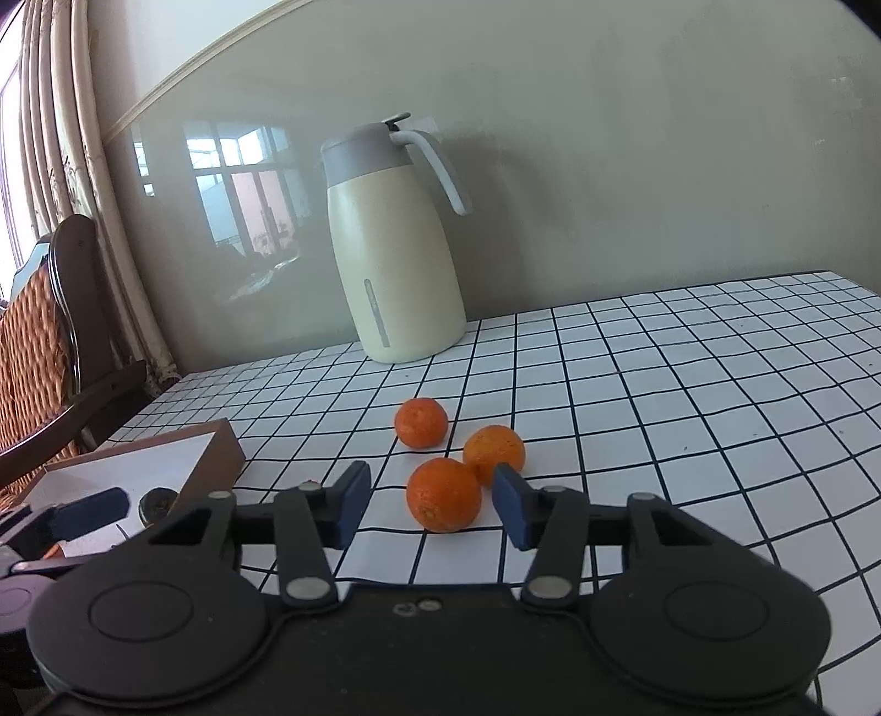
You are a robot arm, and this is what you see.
For a loop over y counting down from height-1 in top-left-origin pixel coordinates, which is reached first, the cream thermos jug or the orange near (x=445, y=495)? Answer: the orange
Sorting items by how far they are from the camera, closest first, does the orange near (x=445, y=495) come after the cream thermos jug? Answer: no
Which of the cream thermos jug or the orange near (x=445, y=495) leaves more empty space between itself and the bottom of the image? Answer: the cream thermos jug
If the orange near (x=445, y=495) and the cream thermos jug were towed in a line straight toward the camera, would the cream thermos jug be in front? Answer: no
